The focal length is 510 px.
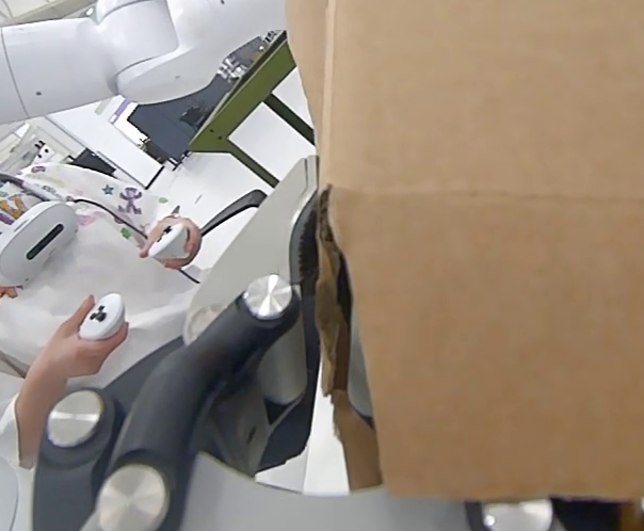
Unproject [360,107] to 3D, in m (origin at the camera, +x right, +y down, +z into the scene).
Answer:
(0.007, -0.028, 0.088)

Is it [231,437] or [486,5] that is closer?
[231,437]

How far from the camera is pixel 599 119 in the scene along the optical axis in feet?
0.282

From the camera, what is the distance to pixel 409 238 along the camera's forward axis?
7.3cm

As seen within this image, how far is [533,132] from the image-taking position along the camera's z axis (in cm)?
8.4

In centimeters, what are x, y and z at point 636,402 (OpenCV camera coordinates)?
(4.0, 1.8, 6.7)

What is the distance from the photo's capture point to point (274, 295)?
0.284 feet

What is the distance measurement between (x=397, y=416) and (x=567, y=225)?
1.46 inches

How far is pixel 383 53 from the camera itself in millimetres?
97

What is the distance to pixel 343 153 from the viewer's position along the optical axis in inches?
3.18

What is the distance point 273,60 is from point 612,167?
3.245ft

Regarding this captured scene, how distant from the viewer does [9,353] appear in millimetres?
846

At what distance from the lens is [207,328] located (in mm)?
85

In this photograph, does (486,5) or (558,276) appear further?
(486,5)

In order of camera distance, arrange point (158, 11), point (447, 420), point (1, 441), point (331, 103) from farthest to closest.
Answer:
point (1, 441), point (158, 11), point (331, 103), point (447, 420)

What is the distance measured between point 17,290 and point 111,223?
0.559 ft

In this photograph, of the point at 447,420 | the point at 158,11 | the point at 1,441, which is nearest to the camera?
the point at 447,420

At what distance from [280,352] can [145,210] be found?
0.940m

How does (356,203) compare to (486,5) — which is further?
(486,5)

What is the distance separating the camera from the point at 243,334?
0.083m

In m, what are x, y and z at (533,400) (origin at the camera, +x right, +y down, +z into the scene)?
(0.027, 0.017, 0.067)

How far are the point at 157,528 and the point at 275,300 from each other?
34 mm

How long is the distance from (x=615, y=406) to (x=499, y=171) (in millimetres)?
37
